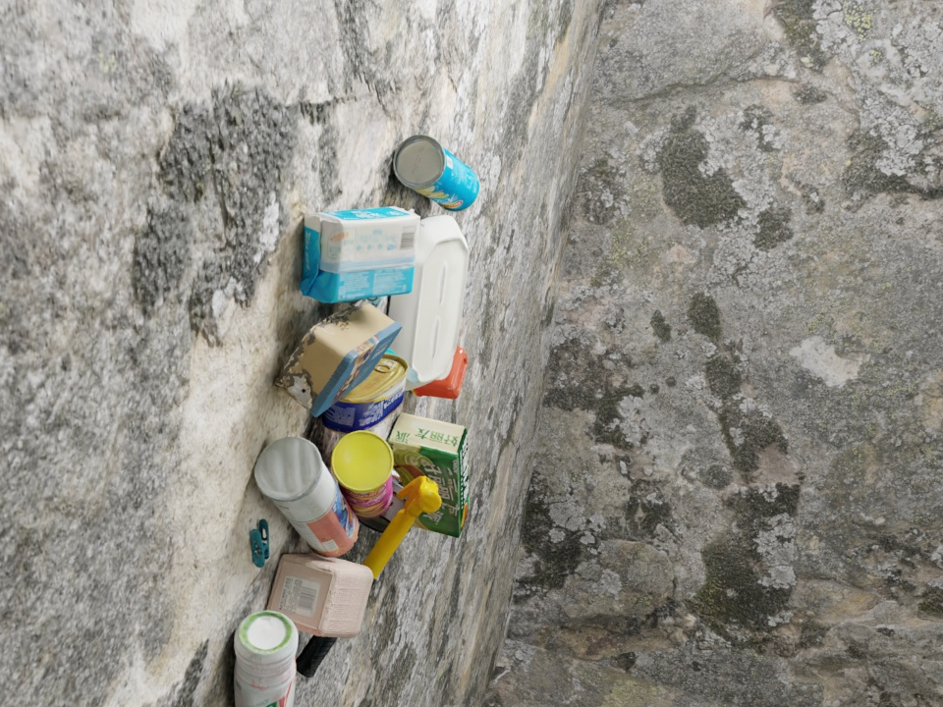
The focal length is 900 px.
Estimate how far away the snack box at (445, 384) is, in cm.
143.5
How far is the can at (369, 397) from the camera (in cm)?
110.3
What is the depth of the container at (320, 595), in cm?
107.5
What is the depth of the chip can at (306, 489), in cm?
101.0
